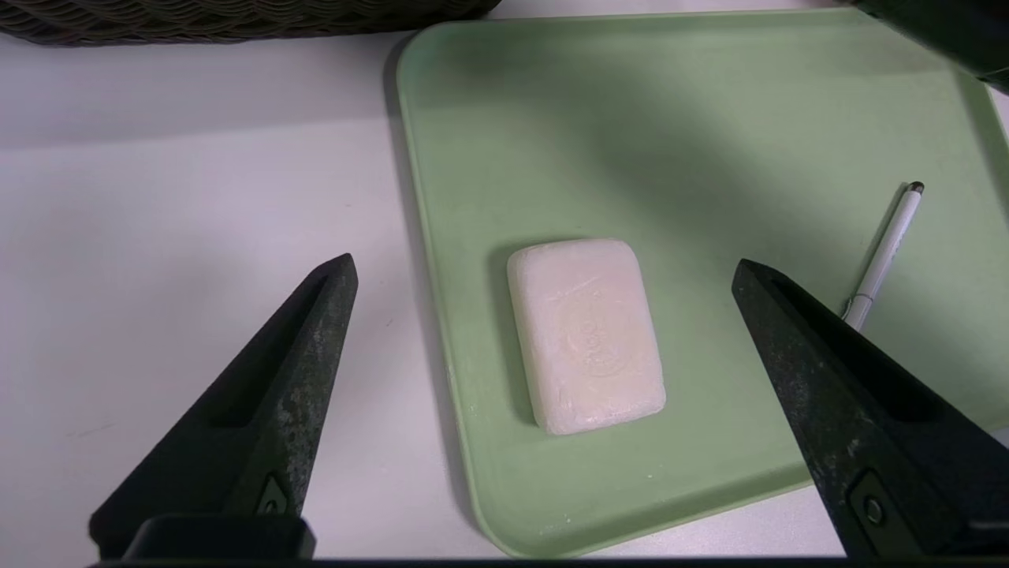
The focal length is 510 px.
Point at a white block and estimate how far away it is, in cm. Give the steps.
Location: (583, 318)
Endpoints: (569, 241), (604, 426)
Apparent size = sqrt((604 - 569)^2 + (426 - 241)^2) = 188 px
True size ≈ 8.4 cm
Distance from the camera = focal length * true size / apparent size = 510 * 8.4 / 188 = 22.8 cm
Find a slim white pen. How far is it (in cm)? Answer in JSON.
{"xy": [863, 298], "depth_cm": 28.4}
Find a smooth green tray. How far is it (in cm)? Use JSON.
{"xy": [713, 136], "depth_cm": 29.7}
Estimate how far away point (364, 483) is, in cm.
22.5
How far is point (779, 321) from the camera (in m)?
0.10
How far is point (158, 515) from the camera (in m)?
0.06
